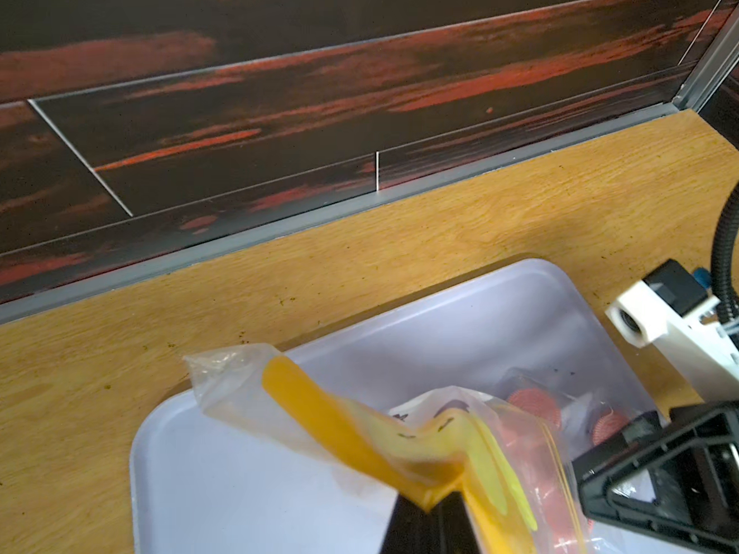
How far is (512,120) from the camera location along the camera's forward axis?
0.432 metres

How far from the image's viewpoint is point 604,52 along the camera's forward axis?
397 millimetres

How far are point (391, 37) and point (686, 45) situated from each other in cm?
43.3

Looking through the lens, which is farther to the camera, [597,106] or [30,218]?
[597,106]

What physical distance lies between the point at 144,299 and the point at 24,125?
0.471 ft

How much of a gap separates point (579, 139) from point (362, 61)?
0.329 m

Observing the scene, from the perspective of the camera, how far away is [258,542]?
0.264 meters

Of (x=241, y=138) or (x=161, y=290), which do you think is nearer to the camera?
(x=241, y=138)

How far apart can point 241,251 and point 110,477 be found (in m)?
0.189

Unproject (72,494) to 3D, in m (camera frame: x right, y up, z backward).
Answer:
(-0.200, -0.140, -0.290)

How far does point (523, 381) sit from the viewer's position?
0.305 metres

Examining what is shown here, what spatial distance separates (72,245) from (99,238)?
19 mm

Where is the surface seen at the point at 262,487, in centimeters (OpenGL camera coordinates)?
(-7.3, -14.0, -28.0)

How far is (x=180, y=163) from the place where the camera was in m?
0.333

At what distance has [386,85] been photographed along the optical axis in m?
0.336

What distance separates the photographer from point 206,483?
0.929ft

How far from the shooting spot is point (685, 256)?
36.1 cm

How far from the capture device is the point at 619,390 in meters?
0.295

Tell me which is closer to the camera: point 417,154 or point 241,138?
point 241,138

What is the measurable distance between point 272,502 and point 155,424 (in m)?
0.104

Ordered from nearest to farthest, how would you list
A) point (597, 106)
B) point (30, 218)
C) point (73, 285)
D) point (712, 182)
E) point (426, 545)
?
point (426, 545), point (30, 218), point (73, 285), point (712, 182), point (597, 106)

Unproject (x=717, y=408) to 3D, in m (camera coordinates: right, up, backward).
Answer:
(0.168, -0.059, -0.159)

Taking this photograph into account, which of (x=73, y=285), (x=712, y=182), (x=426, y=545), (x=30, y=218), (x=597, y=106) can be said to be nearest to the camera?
(x=426, y=545)
